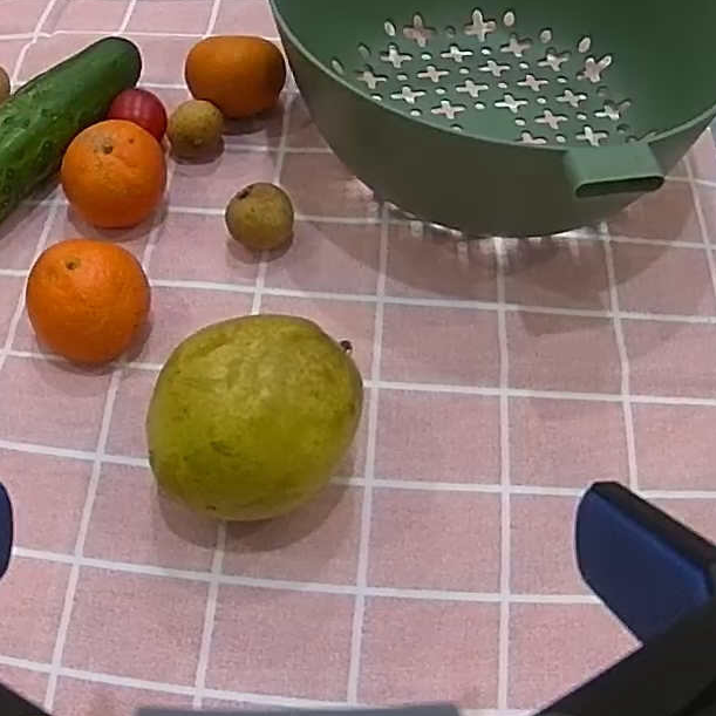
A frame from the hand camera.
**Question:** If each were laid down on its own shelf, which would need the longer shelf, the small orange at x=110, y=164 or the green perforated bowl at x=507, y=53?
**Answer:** the green perforated bowl

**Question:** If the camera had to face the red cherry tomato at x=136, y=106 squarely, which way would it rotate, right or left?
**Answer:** left

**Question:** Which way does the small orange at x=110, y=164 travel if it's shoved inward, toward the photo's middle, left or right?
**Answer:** right

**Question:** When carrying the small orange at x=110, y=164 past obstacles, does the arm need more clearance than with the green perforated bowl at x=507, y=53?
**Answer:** no

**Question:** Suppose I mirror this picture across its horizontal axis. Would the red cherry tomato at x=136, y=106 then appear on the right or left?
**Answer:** left

